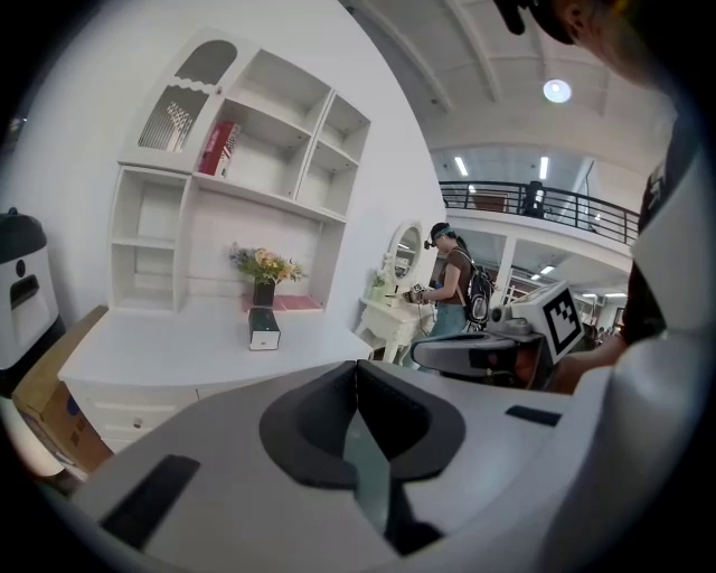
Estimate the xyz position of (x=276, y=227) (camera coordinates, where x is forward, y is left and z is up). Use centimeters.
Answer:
(86.4, 43.6, 31.3)

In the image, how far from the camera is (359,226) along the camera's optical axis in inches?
48.65

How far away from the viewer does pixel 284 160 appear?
0.754 meters

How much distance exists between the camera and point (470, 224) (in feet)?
11.744

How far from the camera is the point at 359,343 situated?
72.1 cm

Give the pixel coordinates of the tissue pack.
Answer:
(263, 328)

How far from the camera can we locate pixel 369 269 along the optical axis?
4.738ft

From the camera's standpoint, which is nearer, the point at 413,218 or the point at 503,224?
the point at 413,218

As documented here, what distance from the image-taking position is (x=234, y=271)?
2.542ft

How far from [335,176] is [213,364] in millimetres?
1093

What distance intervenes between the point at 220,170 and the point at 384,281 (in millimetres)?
1275

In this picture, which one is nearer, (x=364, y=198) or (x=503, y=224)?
(x=364, y=198)

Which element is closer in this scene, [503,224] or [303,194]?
[303,194]

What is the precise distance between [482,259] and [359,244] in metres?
5.161

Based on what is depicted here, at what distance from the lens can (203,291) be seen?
673mm

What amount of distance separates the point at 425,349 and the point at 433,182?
2325 millimetres

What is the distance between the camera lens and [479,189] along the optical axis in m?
3.580

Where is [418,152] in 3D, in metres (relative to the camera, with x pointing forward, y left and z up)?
(1.490, -0.682, 1.417)
